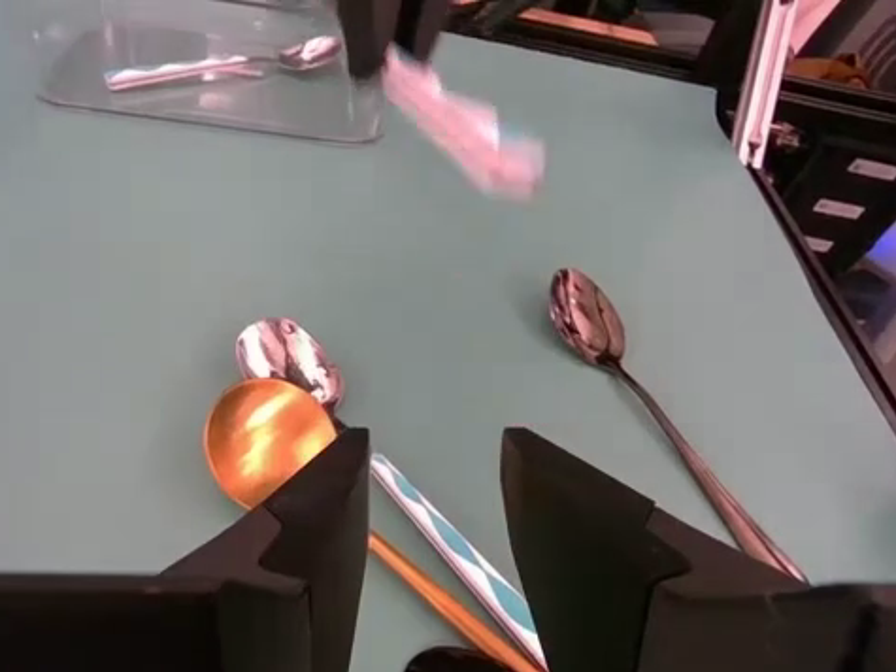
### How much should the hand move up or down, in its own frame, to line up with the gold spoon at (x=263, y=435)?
4.6 cm down.

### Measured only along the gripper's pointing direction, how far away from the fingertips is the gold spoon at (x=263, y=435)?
9.2 cm.

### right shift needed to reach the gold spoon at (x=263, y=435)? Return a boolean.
False

